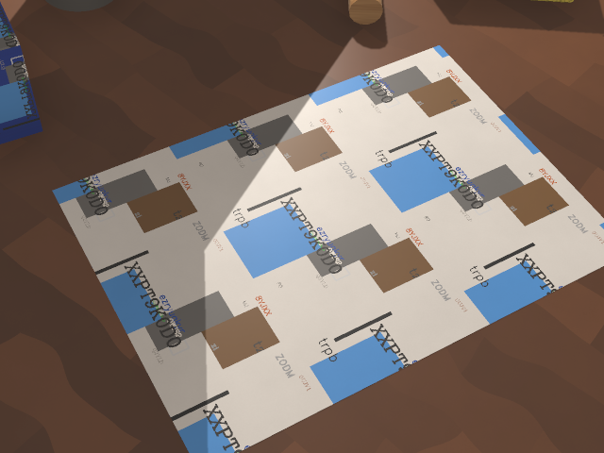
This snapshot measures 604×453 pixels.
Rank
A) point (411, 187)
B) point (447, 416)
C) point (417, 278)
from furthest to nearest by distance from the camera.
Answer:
point (411, 187) > point (417, 278) > point (447, 416)

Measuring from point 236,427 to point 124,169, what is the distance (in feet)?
0.635

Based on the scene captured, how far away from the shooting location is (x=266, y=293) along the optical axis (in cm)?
53.3

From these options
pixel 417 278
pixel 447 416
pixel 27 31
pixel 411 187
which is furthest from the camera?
pixel 27 31

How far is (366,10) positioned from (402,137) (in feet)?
0.377

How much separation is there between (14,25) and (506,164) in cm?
36.5

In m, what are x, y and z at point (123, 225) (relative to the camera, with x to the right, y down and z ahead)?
(-0.109, -0.001, 0.558)

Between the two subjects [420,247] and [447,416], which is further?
[420,247]

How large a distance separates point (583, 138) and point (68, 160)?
34.4 cm

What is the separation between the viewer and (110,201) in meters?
0.569

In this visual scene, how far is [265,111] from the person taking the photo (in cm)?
62.2

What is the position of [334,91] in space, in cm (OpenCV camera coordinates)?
(2.3, -9.4, 63.7)

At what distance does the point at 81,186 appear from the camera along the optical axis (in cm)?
57.5

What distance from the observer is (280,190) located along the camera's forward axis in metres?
0.581

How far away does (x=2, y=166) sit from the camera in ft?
1.911

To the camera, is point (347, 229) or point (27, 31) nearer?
point (347, 229)

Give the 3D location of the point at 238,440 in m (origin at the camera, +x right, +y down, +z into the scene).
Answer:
(-0.033, 0.112, 0.477)

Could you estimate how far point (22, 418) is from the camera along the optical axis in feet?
1.573

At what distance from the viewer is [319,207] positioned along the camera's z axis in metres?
0.574

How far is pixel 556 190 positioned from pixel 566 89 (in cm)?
9.7

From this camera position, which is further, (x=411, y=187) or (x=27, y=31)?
(x=27, y=31)

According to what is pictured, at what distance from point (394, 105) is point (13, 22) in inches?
11.16

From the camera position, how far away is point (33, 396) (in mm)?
487
